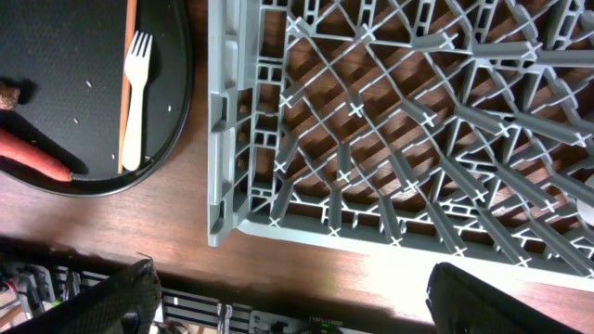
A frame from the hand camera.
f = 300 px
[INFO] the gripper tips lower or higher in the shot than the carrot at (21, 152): Lower.
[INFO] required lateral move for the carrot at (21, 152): Left.
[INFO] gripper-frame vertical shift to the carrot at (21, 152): Down: 7 cm.
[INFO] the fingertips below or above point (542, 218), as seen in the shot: Below.
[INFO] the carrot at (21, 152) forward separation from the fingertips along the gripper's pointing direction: 27 cm.
